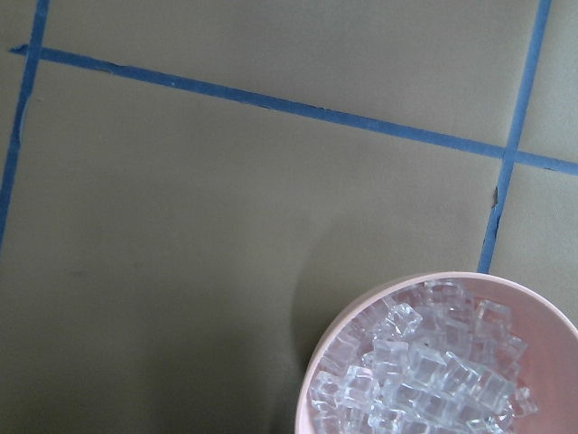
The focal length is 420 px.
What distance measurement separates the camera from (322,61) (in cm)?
34.8

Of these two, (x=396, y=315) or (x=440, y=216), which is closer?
(x=396, y=315)

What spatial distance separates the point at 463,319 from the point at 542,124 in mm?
184

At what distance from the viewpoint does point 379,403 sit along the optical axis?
0.998ft

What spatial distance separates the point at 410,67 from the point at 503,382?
25.5 centimetres

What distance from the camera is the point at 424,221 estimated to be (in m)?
0.358

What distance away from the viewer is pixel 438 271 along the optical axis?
361mm

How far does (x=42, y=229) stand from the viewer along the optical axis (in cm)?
34.6

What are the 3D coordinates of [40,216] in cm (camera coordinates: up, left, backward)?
(-0.1, 20.7, -34.5)

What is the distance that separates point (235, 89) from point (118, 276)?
0.184 meters

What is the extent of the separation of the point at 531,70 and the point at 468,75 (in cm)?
5.5

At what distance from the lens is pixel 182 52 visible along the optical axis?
1.126ft

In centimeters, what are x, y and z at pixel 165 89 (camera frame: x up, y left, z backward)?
(10.3, 10.2, -34.4)

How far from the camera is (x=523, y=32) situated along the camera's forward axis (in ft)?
1.159

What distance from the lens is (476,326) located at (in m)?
0.314

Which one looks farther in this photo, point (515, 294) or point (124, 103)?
point (124, 103)

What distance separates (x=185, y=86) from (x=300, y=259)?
6.79 inches

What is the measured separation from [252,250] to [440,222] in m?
0.163

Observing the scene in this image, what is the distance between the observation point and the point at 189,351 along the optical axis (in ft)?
1.165

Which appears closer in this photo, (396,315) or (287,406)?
(396,315)

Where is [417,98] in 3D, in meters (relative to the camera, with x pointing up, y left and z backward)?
(0.099, -0.108, -0.352)
